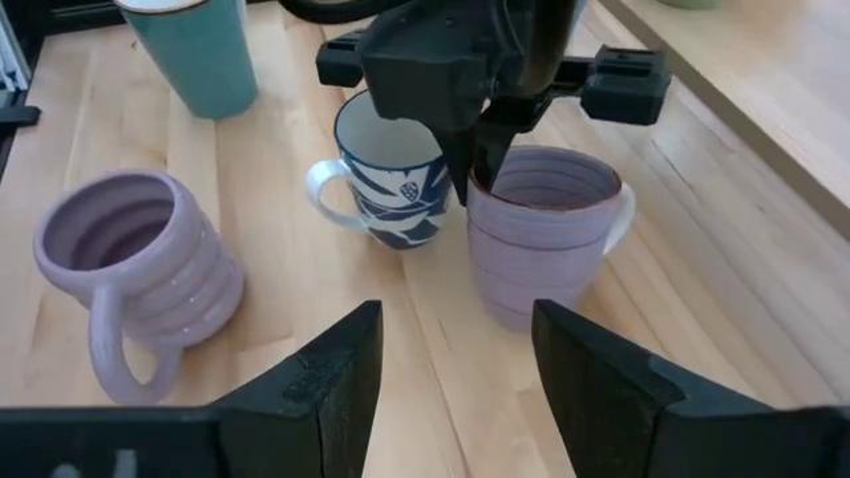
the blue-rimmed mug at <388, 145> horizontal side vs hand: Left.
required lateral move for the pale purple mug at <110, 247>: Left.
tool-frame up/down offset to the blue-rimmed mug at <388, 145>: Up: 1.3 cm.
